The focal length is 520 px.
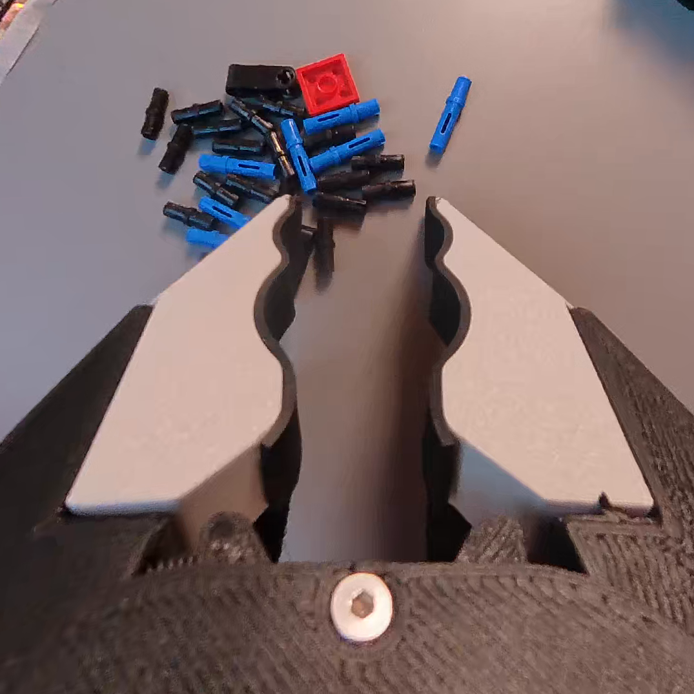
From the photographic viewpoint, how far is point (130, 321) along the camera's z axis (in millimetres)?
93

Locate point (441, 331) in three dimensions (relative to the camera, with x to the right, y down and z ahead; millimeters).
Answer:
(20, -5, 111)

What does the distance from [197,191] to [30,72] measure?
0.073 meters

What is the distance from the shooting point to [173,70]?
158mm

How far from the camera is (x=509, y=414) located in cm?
7.7

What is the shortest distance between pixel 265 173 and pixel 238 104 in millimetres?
24

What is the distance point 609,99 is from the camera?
144 mm

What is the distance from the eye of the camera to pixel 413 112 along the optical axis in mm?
151

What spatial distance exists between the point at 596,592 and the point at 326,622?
0.027 m

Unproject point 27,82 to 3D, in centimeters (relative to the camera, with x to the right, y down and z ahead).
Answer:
(-10.7, -9.0, 16.3)

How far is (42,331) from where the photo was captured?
16.4cm

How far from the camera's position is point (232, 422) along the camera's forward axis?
7.6 centimetres

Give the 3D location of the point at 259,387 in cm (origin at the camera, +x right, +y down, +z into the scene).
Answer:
(-1.3, 0.5, 8.1)

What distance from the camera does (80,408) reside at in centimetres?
7.9

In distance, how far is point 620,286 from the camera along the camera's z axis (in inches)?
5.72
